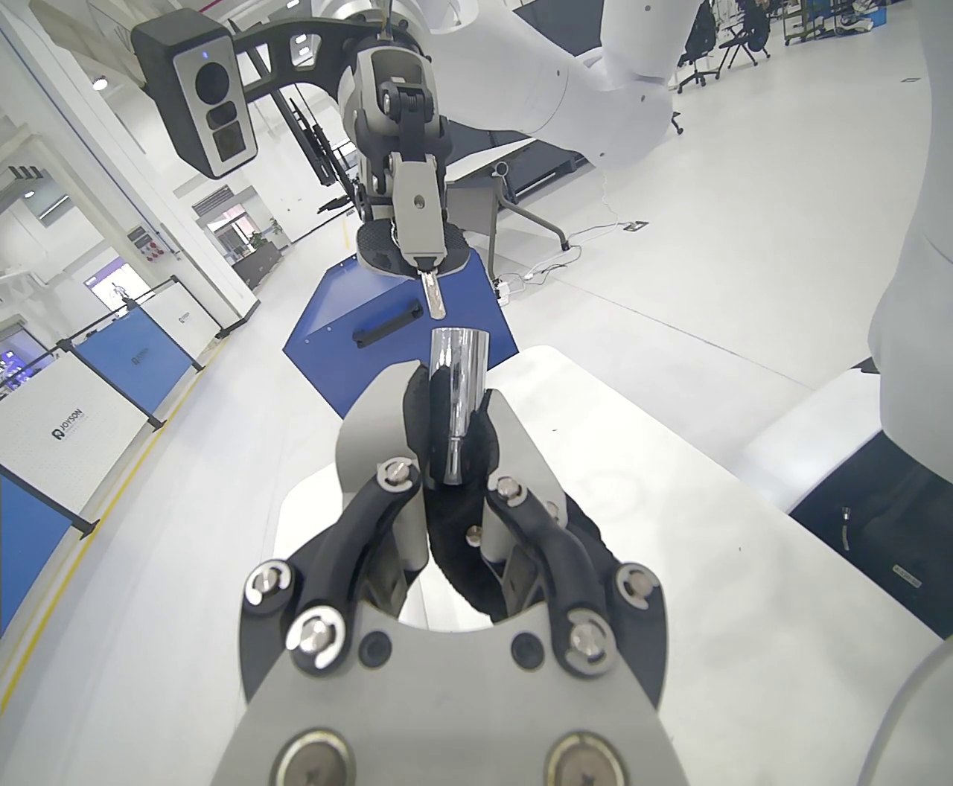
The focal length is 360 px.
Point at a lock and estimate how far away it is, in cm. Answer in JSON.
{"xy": [459, 387], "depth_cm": 11.8}
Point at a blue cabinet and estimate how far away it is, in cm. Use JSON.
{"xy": [349, 320], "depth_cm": 66.3}
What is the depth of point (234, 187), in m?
6.092
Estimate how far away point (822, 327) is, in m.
1.180
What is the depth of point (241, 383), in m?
3.503
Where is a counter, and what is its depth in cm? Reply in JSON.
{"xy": [670, 484], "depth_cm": 37.9}
